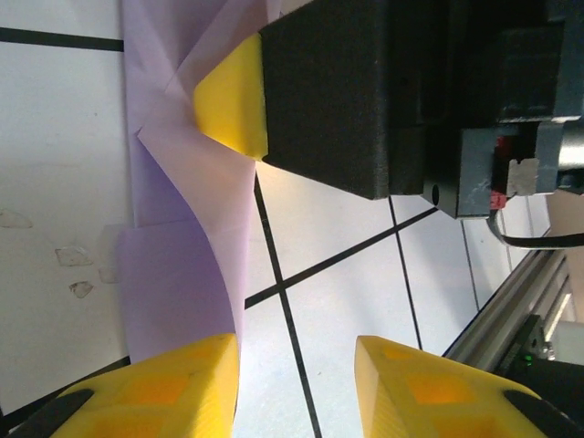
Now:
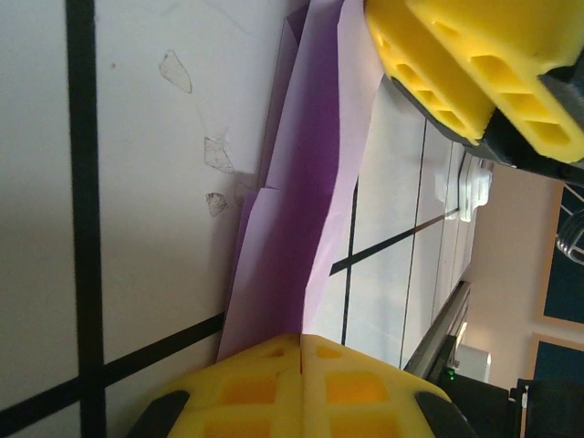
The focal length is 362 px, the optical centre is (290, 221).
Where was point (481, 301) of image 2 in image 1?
[583, 266]
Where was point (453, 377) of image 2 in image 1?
[530, 362]
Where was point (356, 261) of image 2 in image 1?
[292, 284]
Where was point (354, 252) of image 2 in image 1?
[286, 277]
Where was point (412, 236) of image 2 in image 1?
[394, 235]
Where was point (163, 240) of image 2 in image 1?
[36, 326]
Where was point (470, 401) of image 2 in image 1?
[553, 386]
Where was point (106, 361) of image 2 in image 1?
[4, 414]
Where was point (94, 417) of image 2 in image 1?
out of view
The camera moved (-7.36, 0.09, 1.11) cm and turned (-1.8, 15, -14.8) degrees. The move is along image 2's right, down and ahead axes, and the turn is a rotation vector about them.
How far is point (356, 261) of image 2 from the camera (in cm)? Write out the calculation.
Same point in image 1: (292, 284)
Lens distortion: small
With the camera's turn undone = (292, 284) rotated by (1.8, -15, 14.8) degrees = (181, 260)
Shift in x = 181 - 356 = -175 px
Pixels from centre = 181 - 290 = -109 px
Depth = (focal length * move right - pixels from centre * move ahead) / shift = (362 * (-7.36) - (-109) * 1.11) / (-175) = (-2664.32 - (-120.99)) / (-175) = -2543.33 / (-175) = 14.5 cm
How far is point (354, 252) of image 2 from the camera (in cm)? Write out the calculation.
Same point in image 1: (286, 277)
Lens distortion: small
With the camera's turn undone = (286, 277) rotated by (1.8, -15, 14.8) degrees = (176, 252)
Shift in x = 176 - 354 = -178 px
Pixels from centre = 176 - 290 = -114 px
Depth = (focal length * move right - pixels from centre * move ahead) / shift = (362 * (-7.36) - (-114) * 1.11) / (-178) = (-2664.32 - (-126.54)) / (-178) = -2537.78 / (-178) = 14.3 cm
